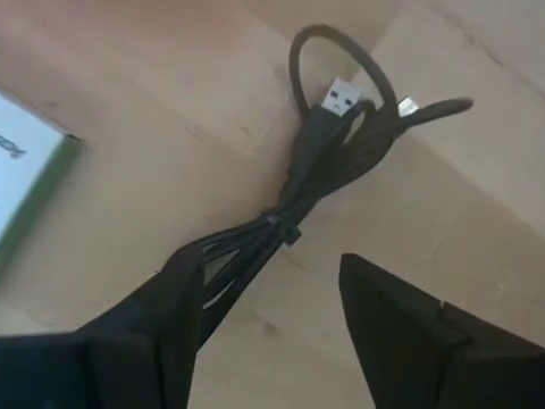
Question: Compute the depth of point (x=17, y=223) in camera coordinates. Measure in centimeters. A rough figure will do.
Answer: 12 centimeters.

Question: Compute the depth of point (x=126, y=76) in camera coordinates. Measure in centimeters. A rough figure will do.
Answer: 13 centimeters.

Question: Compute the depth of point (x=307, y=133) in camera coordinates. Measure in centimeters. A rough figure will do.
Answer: 13 centimeters.

